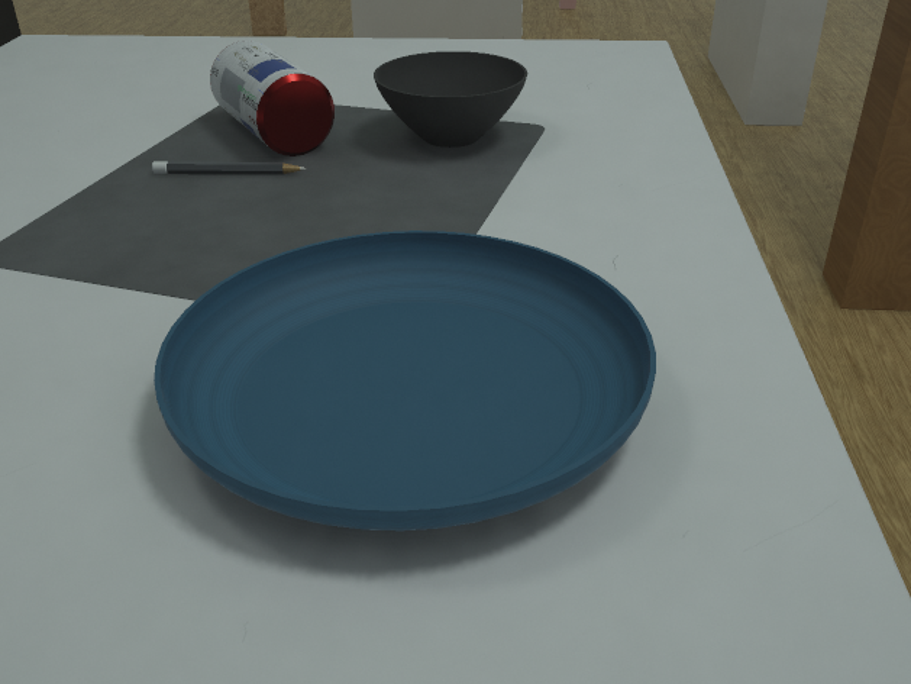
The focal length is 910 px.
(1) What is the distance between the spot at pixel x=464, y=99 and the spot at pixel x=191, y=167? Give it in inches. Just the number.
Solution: 8.5
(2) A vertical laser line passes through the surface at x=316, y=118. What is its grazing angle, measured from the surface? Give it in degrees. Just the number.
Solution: 0
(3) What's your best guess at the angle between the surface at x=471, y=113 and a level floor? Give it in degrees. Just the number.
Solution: 59
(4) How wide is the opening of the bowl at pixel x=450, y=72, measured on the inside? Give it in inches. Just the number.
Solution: 4.7
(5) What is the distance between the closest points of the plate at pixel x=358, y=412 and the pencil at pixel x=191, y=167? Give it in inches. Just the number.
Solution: 7.1
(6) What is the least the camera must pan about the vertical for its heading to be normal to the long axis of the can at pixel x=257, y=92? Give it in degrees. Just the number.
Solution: 59
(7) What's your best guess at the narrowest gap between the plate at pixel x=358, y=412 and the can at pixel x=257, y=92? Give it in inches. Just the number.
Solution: 8.3
